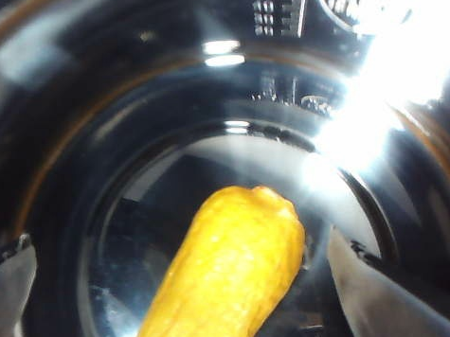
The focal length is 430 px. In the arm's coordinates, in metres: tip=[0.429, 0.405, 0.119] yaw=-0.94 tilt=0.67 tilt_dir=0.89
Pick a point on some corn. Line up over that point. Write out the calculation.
Corn: at (222, 286)
Spot straight below the gripper: (192, 250)
Offset right in the image ≈ 0.010 m
Offset up in the image ≈ -0.011 m
Image right, in the arm's axes = (cos(yaw), sin(yaw)) = (cos(-0.94), sin(-0.94)) = (0.590, -0.808)
Image up, in the arm's axes = (-sin(yaw), cos(yaw)) = (0.808, 0.590)
Move = offset right × image right + offset up × image up = 0.010 × (0.590, -0.808) + (-0.011) × (0.808, 0.590) = (-0.003, -0.015) m
Goal = tip + move = (0.429, 0.405) + (-0.003, -0.015) = (0.426, 0.390) m
Length of the move = √((-0.003)² + (-0.015)²) = 0.015 m
Lined up before the move (within 0.02 m)? 0.015 < 0.02, so yes
